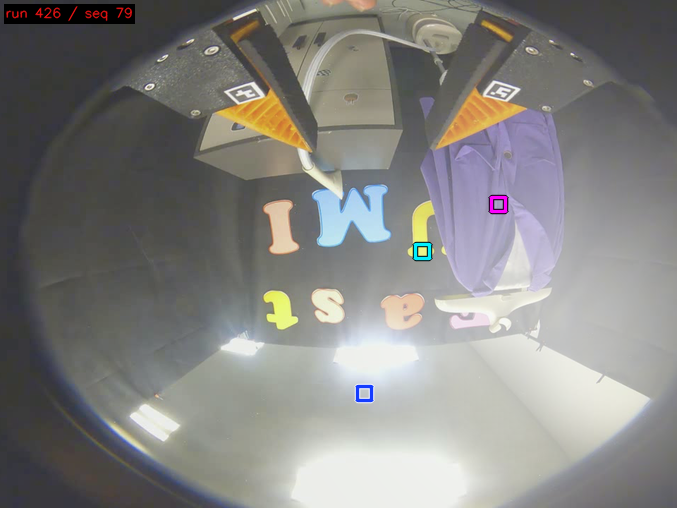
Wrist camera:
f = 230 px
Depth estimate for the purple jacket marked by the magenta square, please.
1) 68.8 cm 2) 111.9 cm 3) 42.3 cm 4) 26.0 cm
3
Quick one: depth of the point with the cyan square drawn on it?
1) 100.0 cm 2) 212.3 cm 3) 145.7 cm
1
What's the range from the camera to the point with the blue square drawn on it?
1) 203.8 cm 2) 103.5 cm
1
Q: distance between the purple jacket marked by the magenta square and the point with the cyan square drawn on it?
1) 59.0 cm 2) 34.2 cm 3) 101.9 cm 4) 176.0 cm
1
